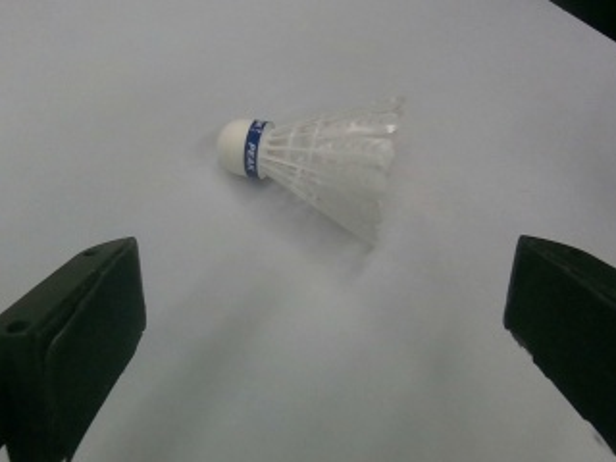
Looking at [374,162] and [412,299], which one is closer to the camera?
[374,162]

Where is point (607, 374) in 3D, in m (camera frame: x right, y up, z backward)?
(0.050, -0.024, -0.073)

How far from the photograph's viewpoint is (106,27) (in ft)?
0.729

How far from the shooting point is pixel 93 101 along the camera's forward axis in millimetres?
197

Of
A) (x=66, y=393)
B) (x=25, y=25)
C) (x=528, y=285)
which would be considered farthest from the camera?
(x=25, y=25)

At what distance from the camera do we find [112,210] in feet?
0.569

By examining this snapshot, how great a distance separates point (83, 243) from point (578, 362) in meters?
0.165

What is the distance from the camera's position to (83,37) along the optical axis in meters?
0.215

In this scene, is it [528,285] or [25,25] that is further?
[25,25]

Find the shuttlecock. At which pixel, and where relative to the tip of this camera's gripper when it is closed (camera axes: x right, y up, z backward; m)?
[312, 158], offset (-0.001, 0.036, -0.054)

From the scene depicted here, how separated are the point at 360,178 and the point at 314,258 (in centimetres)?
4.5

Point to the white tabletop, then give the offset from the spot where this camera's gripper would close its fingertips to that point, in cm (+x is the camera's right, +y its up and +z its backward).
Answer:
(20, 116), offset (-13.5, 6.0, -6.9)

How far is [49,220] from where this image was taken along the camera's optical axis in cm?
16.4

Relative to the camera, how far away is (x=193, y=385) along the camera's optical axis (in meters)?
0.149

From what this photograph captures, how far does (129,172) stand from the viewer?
18.4 cm

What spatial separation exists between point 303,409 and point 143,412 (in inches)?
2.25

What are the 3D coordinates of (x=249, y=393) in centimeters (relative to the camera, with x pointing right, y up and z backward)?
(-2.2, -6.0, -15.3)

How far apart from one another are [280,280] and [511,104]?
20.1 centimetres

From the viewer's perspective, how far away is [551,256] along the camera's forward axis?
85 mm
